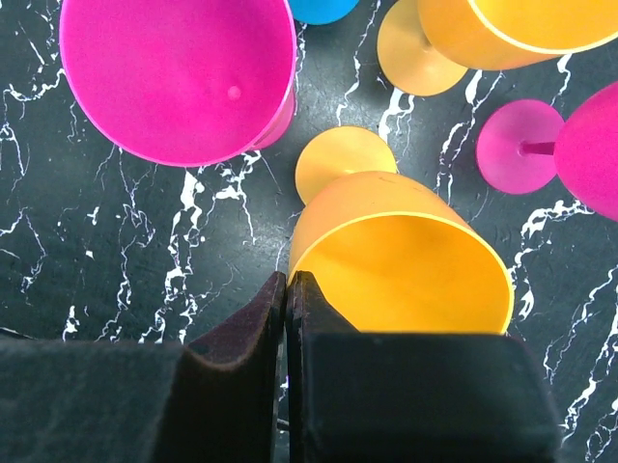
[request] Please tell me the depth of pixel column 379, row 245 as seen from the camera. Measure in mm.
[reply] Looks like 207 millimeters.
[request] What is the true 3D distance from pixel column 292, row 160 to pixel column 469, row 190? Measure in mm.
[reply] approx 148 millimeters
[request] Which has more distance from the camera: pixel column 367, row 155 or pixel column 51, row 327?
[reply] It would be pixel column 51, row 327.
